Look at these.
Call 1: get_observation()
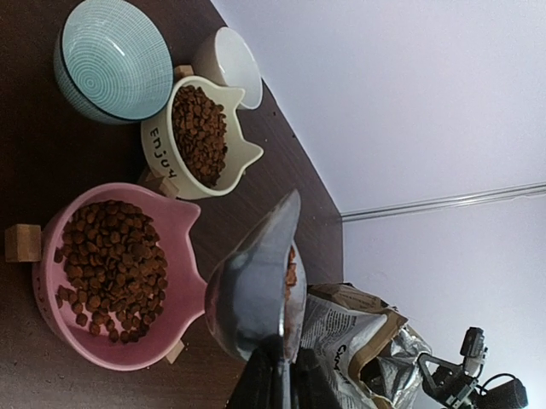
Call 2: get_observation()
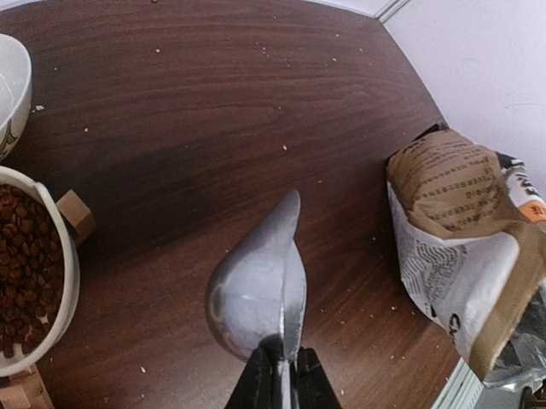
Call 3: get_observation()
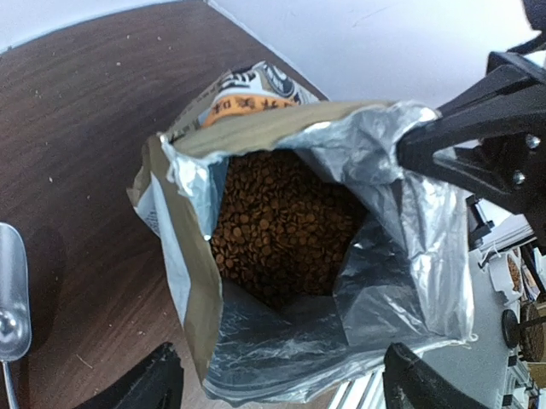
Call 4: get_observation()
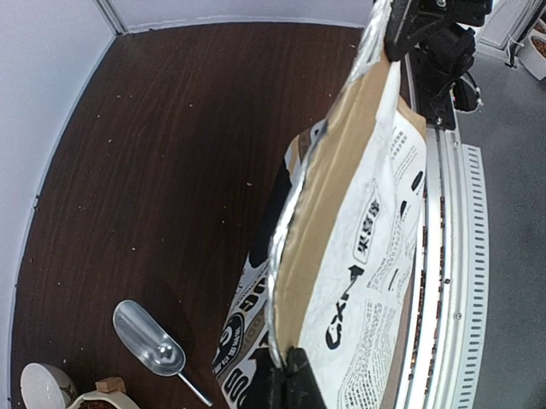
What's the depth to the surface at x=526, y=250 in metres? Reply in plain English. 0.348 m from the camera.
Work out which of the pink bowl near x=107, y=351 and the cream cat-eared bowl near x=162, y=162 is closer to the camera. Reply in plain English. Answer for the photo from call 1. Going with the pink bowl.
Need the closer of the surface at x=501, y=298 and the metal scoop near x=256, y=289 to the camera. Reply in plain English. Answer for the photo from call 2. The metal scoop near x=256, y=289 is closest.
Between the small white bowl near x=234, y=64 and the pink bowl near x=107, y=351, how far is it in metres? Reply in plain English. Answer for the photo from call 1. roughly 0.373 m
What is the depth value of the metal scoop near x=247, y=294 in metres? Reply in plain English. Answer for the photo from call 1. It's about 0.095 m away.
